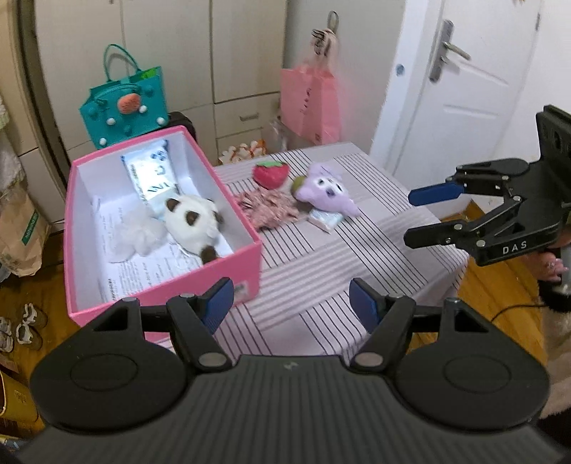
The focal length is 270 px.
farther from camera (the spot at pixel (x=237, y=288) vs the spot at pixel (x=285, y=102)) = the spot at pixel (x=285, y=102)
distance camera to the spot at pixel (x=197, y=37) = 0.818 m
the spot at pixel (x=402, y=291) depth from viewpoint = 0.344 m
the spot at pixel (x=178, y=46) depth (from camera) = 0.803 m
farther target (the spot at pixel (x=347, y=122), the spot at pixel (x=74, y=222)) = the spot at pixel (x=347, y=122)
